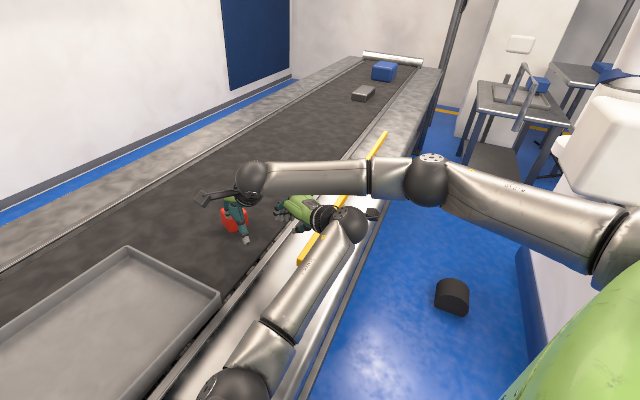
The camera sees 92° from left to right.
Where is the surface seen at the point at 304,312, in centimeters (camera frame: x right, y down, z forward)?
(-2.3, 16.9, 46.5)

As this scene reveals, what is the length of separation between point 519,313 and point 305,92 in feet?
5.949

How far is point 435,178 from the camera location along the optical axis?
19.86 inches

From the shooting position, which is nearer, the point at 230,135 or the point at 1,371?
the point at 1,371

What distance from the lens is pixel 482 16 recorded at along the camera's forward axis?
404.2 cm

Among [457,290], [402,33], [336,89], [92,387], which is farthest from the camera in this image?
[402,33]

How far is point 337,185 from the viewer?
0.562m

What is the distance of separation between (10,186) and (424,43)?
15.895 feet

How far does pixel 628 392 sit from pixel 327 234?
1.390 ft

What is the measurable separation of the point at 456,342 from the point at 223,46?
3.855 meters

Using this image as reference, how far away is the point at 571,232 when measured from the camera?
0.363 metres

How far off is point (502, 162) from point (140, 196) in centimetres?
293.0

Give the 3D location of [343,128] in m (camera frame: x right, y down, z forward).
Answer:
(0.118, -0.359, 1.550)

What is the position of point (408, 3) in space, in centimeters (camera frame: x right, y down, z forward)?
(122.7, -272.5, 428.6)

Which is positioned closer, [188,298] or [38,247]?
[188,298]

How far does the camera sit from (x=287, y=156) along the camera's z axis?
4.171ft

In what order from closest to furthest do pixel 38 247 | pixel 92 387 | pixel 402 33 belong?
pixel 92 387, pixel 38 247, pixel 402 33

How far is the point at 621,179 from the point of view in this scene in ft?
3.449

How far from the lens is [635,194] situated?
3.470ft

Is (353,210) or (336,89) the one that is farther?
(336,89)

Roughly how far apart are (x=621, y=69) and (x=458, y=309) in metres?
1.252

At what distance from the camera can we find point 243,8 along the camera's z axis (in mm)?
3841

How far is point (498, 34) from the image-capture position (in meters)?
3.092
